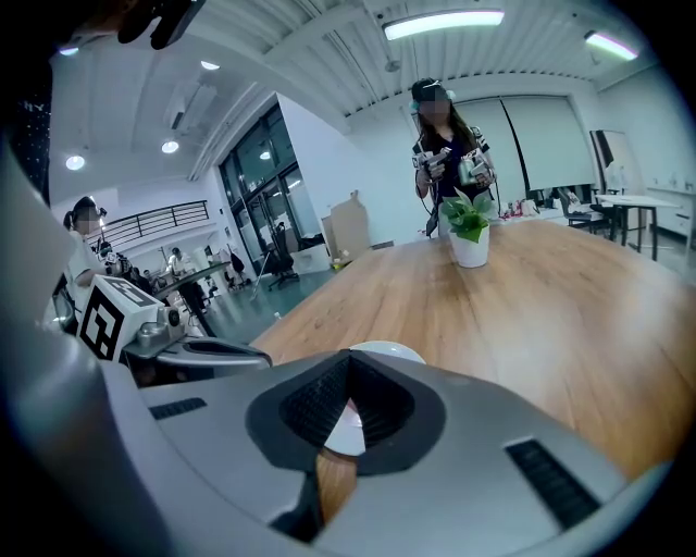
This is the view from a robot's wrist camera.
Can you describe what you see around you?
I'm looking through a wide, round-edged lens past grey and black gripper parts at a wooden table with a leafy plant in a white pot. Someone wearing a cap stands behind the table holding devices in both hands, and other people are off to the left. The room is large, with pale walls, ceiling lights and dark-framed windows.

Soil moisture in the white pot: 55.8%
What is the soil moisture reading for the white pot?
The soil moisture in the white pot is 55.8%.

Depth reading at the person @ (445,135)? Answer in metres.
0.62

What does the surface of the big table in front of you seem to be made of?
Wood, or a wood-look material.

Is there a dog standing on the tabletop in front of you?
No, there isn't.

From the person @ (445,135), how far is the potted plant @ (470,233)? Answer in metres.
0.72

